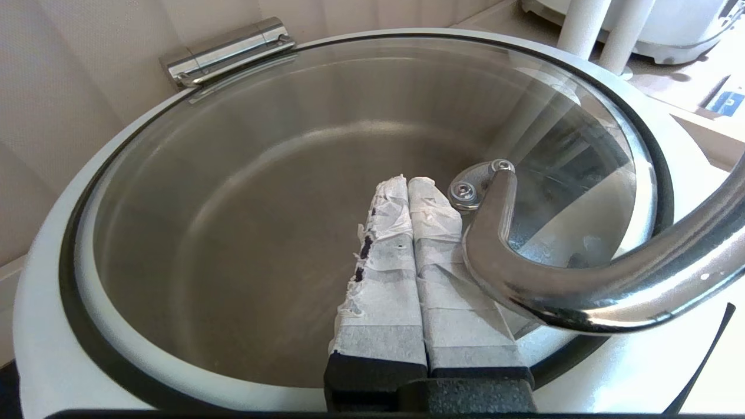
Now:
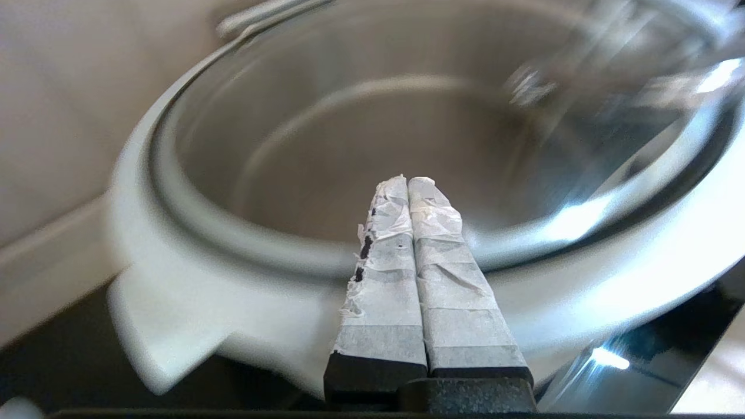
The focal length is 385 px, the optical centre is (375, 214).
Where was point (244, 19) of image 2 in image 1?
[190, 70]
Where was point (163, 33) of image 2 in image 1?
[104, 79]
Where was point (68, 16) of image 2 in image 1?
out of view
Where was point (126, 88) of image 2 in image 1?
[62, 136]
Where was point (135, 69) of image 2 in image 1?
[72, 117]
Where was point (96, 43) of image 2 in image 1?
[26, 91]
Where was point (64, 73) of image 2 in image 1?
out of view
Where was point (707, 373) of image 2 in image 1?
out of view
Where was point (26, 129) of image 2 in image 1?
out of view
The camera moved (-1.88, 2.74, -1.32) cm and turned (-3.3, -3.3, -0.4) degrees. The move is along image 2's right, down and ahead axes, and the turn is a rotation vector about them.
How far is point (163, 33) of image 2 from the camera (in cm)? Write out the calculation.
Same point in image 1: (104, 79)
Lens distortion: small
Without the rotation = (104, 79) rotated by (3.3, 3.3, 0.4) degrees = (131, 57)
Parallax in x = 131 - 163 = -32 px
Pixels from centre = 131 - 375 = -244 px
Depth = (focal length * move right - pixels from centre * move ahead) / parallax = (385 * (-1.88) - (-244) * (-1.32)) / (-32) = (-723.8 - 322.08) / (-32) = -1045.88 / (-32) = 32.7 cm
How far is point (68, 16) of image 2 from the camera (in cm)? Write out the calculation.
Same point in image 1: out of view, so can't triangulate
Depth: about 28.7 cm
